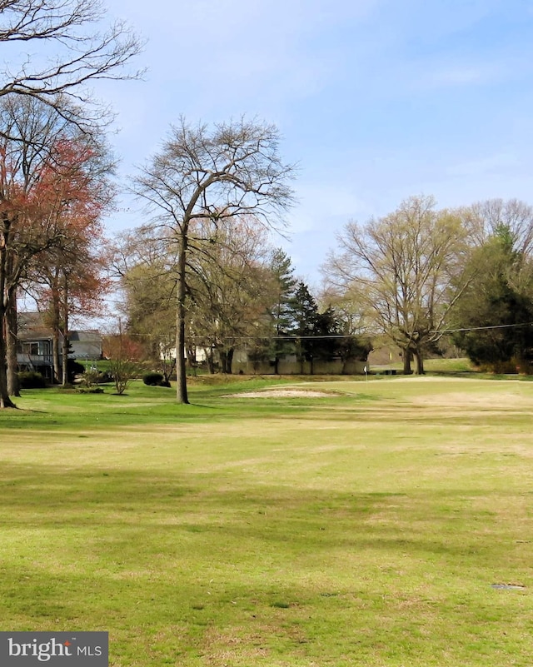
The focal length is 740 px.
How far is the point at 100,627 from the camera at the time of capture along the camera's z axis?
503cm

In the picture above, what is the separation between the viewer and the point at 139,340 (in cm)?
5612

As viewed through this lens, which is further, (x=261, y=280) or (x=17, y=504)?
(x=261, y=280)

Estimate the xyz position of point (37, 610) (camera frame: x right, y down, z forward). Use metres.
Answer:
(-1.63, 1.97, 5.26)

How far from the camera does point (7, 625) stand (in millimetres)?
4906

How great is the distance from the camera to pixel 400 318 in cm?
7244

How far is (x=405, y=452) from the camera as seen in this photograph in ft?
53.7

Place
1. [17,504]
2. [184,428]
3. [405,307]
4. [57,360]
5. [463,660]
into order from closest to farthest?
1. [463,660]
2. [17,504]
3. [184,428]
4. [57,360]
5. [405,307]

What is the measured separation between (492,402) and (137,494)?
31.7m

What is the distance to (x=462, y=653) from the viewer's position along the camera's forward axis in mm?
4871

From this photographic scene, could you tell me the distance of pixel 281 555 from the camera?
7457 mm

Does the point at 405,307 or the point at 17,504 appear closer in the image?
the point at 17,504

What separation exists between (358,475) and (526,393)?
35.5 metres

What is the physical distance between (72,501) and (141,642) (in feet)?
17.3

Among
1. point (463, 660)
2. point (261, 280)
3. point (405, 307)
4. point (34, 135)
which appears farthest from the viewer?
point (405, 307)

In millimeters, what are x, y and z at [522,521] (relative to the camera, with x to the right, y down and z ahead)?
(3167, 2328, 9172)

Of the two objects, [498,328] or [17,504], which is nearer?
[17,504]

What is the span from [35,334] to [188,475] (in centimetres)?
6049

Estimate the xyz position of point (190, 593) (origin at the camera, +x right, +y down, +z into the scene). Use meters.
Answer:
(-0.62, 2.10, 5.99)

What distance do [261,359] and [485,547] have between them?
70867 millimetres

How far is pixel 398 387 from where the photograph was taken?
53375 millimetres

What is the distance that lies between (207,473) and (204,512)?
3.43m

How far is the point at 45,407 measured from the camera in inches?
1205
